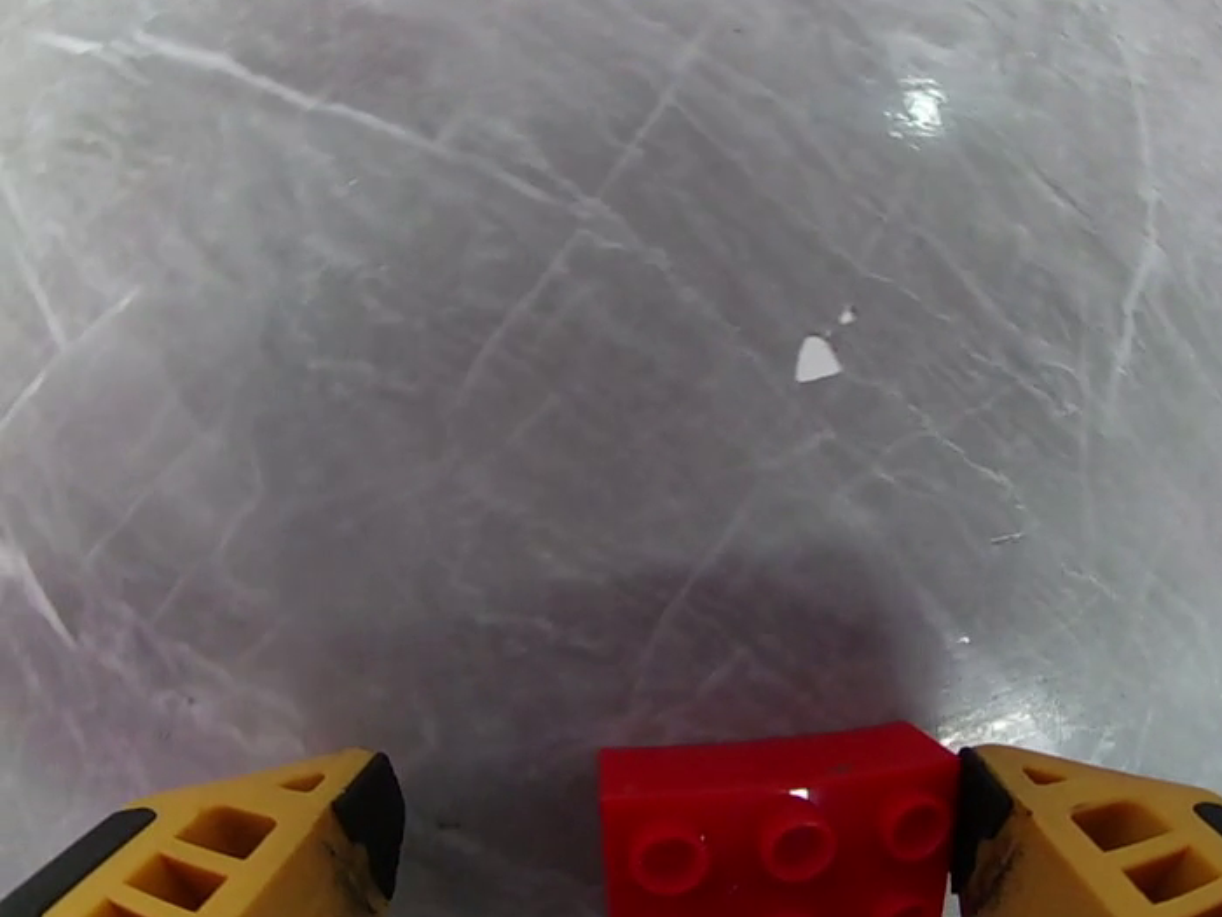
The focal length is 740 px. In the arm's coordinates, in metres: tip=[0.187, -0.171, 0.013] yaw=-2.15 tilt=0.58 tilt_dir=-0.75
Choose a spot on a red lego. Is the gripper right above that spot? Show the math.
Red lego: pixel (777, 837)
Where the gripper would land: (694, 792)
Gap right in the picture ≈ 0.008 m
Gap up in the picture ≈ -0.001 m
Picture right, in the arm's axes = (cos(yaw), sin(yaw)) = (cos(-2.15), sin(-2.15)) = (-0.547, -0.837)
Picture up, in the arm's axes = (-sin(yaw), cos(yaw)) = (0.837, -0.547)
Move = gap right · picture right + gap up · picture up = 0.008 · (-0.547, -0.837) + (-0.001) · (0.837, -0.547) = (-0.005, -0.006) m
Target = tip + move = (0.187, -0.171) + (-0.005, -0.006) = (0.182, -0.177) m
Distance to move = √((-0.005)² + (-0.006)²) = 0.008 m
Lined up (within 0.02 m)? 0.008 < 0.02, so yes
